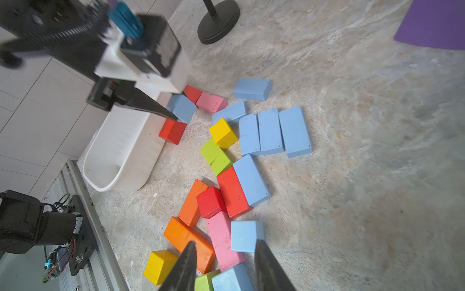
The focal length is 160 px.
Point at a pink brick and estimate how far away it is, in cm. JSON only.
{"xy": [210, 103], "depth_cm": 30.6}
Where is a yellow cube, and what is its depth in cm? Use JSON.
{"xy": [221, 132], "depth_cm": 24.9}
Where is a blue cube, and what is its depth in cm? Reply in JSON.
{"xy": [247, 231], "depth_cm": 18.1}
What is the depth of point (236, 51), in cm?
35.0
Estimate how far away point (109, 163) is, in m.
0.397
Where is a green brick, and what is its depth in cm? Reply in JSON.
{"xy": [205, 281], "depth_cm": 18.4}
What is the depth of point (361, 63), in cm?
21.3
